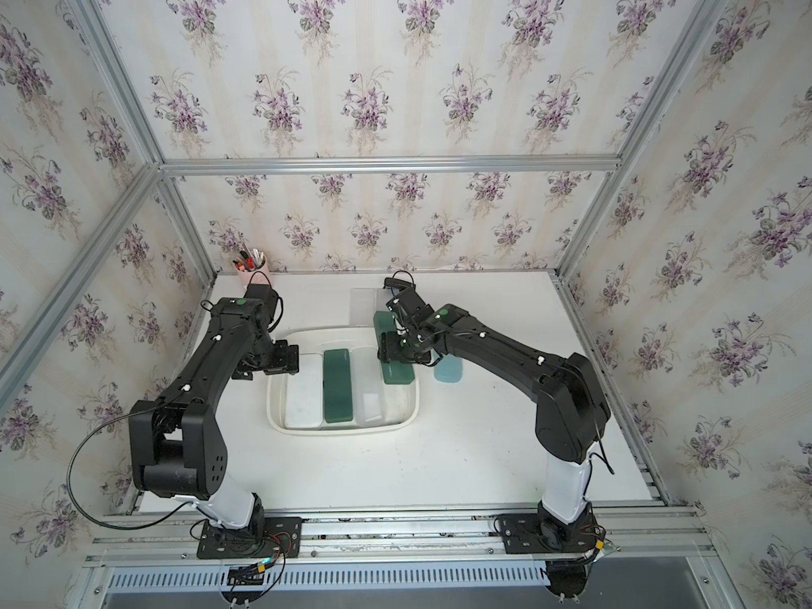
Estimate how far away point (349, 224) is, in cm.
113.5
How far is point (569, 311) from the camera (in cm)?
116.1
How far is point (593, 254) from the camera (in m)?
1.159
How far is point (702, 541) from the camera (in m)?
0.752
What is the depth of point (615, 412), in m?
0.949
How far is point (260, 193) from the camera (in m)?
1.050
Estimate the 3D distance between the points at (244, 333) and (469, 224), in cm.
81.0
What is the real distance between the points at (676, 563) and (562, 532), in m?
0.322
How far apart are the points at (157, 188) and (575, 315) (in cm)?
126.8
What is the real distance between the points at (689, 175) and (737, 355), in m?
0.388
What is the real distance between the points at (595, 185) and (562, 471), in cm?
82.1
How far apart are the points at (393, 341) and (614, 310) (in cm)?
68.9
